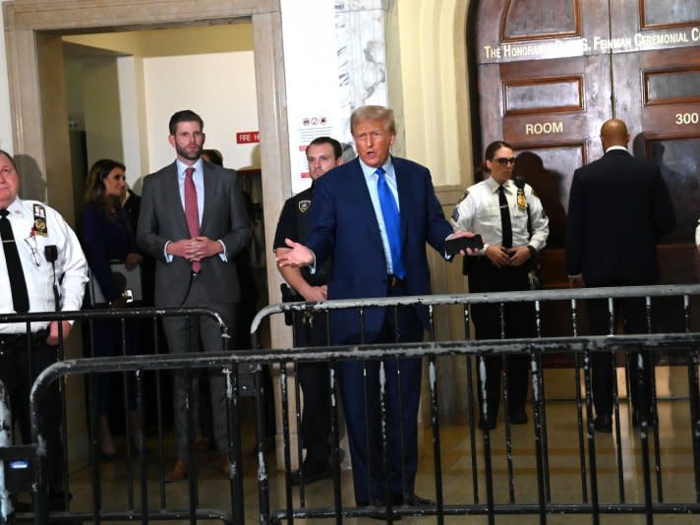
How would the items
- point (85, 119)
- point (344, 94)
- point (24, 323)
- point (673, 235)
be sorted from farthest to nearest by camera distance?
point (85, 119) → point (673, 235) → point (344, 94) → point (24, 323)

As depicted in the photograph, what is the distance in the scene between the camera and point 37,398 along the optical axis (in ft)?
12.7

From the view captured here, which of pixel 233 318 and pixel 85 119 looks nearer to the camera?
pixel 233 318

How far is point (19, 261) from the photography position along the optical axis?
6005 mm

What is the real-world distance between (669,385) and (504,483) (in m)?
2.87

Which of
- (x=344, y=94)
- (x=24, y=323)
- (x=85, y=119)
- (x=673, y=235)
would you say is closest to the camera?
(x=24, y=323)

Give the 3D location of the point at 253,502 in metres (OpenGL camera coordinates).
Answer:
(-0.51, -1.26, -6.42)

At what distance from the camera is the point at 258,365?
4.02m

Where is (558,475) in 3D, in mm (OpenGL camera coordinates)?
(1140, -1161, -6684)

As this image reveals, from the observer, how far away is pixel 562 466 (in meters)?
6.89

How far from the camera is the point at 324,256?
228 inches

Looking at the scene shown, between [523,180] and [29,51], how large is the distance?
3452 mm

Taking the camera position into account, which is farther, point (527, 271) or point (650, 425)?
point (527, 271)

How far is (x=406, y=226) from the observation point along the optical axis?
229 inches

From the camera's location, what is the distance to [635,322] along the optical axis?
7.83 m

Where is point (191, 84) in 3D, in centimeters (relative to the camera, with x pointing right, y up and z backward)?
(-141, 159, -1090)

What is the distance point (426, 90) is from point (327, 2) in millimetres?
1462

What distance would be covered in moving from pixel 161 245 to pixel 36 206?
3.52 feet

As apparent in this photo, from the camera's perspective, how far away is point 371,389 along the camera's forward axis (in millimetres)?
5707

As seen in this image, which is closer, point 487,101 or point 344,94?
point 344,94

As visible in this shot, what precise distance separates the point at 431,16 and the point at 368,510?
14.3 ft

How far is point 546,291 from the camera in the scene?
16.9 feet

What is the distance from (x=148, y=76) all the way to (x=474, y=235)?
6123 millimetres
